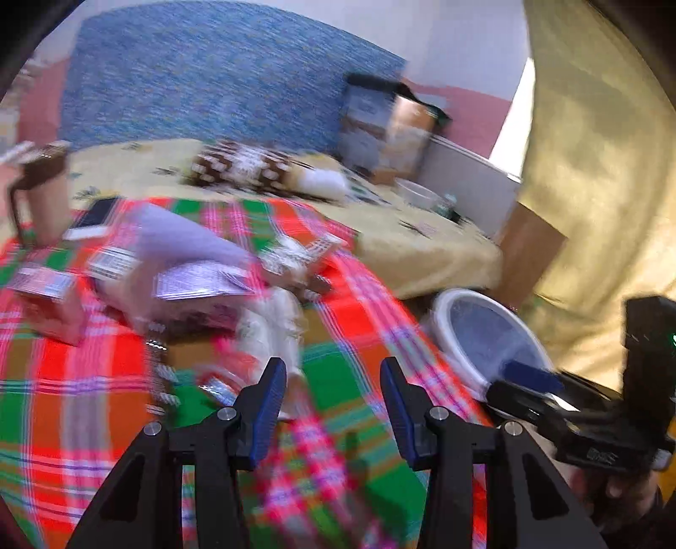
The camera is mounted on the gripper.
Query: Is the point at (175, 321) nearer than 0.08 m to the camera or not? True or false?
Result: false
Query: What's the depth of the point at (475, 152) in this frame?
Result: 1.047 m
